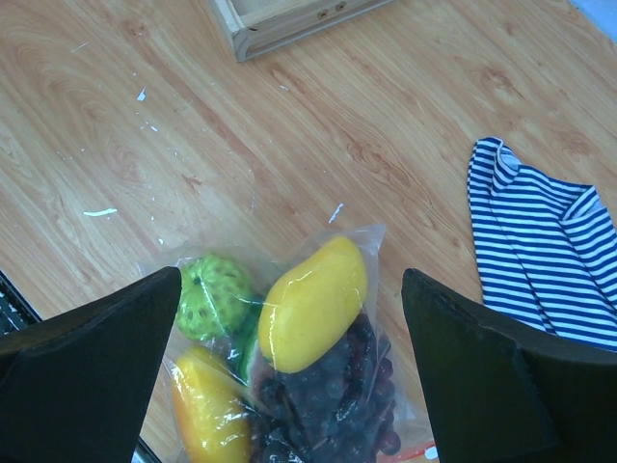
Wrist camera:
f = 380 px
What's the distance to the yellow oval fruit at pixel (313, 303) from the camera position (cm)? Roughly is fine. Around 28 cm.
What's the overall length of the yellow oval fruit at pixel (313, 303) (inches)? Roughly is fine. My estimate is 4 in.
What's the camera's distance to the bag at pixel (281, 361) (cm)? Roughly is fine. Estimated at 28 cm.
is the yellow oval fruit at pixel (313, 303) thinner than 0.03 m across no
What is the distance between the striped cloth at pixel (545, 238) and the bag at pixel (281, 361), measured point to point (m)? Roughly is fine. 0.31 m
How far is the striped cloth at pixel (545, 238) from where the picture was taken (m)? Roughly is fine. It's roughly 0.39 m from the lens.
